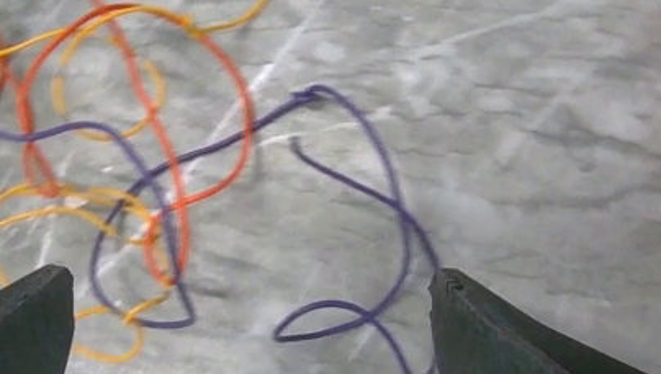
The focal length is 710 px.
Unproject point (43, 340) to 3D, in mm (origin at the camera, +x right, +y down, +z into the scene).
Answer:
(-53, 28, 126)

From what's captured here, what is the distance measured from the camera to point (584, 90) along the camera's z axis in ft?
0.68

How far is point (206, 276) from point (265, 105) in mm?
57

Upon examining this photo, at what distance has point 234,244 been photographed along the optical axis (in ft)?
0.73

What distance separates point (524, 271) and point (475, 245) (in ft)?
0.05

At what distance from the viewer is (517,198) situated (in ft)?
0.68

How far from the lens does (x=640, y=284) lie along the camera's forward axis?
0.20m

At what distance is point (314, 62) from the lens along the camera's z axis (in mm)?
223

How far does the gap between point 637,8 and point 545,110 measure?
37 millimetres

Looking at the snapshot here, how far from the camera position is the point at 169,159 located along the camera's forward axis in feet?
0.75

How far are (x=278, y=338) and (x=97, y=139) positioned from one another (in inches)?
3.58

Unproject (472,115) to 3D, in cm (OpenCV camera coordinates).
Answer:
(4.1, -2.1, 21.1)

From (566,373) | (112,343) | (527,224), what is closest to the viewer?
(566,373)

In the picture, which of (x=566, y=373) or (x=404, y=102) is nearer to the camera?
(x=566, y=373)

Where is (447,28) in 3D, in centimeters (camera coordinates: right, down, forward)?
(3.4, -4.7, 21.5)

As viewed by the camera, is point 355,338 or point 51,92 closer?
point 355,338

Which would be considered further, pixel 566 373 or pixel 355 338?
pixel 355 338

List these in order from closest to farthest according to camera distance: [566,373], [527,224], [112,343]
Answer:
[566,373] → [527,224] → [112,343]

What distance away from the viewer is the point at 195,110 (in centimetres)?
22.9

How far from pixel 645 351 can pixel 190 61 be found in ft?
0.52

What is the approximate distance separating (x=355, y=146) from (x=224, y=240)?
0.05 meters

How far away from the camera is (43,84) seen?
0.24 meters

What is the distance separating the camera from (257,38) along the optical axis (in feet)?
0.74
